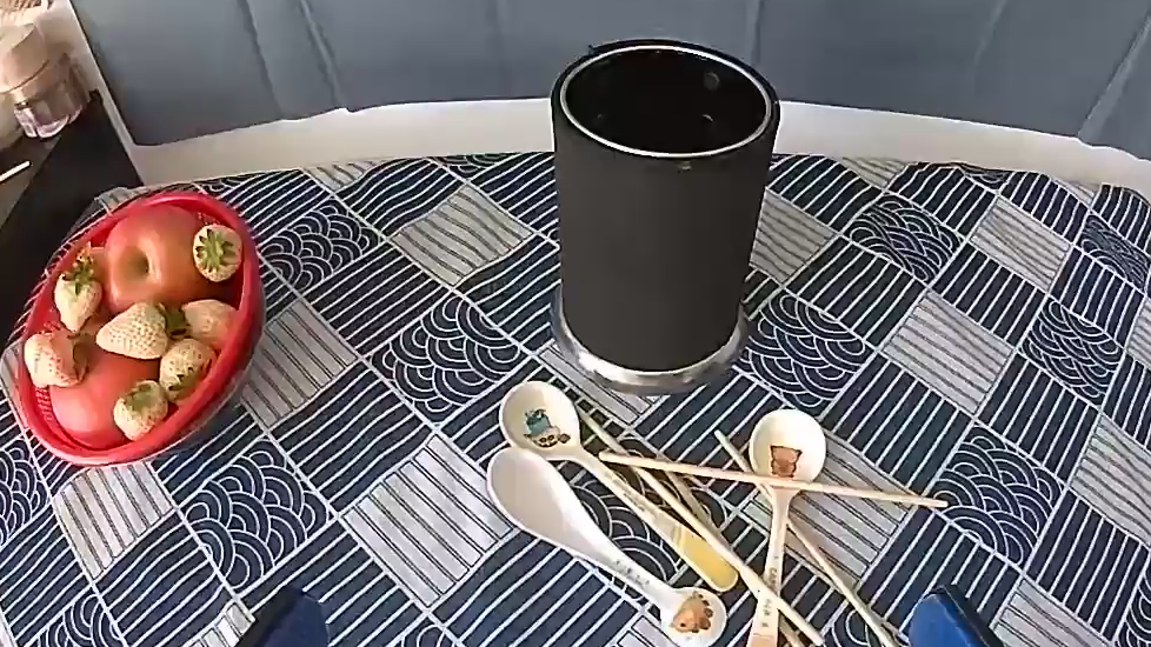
### Tell me if the tall black holder would slide into a 6 centimeters opening without touching the sides. Reply YES or NO.
NO

### I want to know how far the red fruit bowl is from the camera. Measure in centimetres. Leave out the unit.
32.6

### From the camera, how far is the tall black holder? Measure in centimetres. Leave out the unit.
37.8

### What's the depth of the spoon @ 529,487 in this frame? Measure in centimetres. Leave out the unit.
36.0

### I want to know how far the tall black holder @ 665,132 is from the spoon @ 529,487. Measure in centimetres. Leave out the unit.
20.3

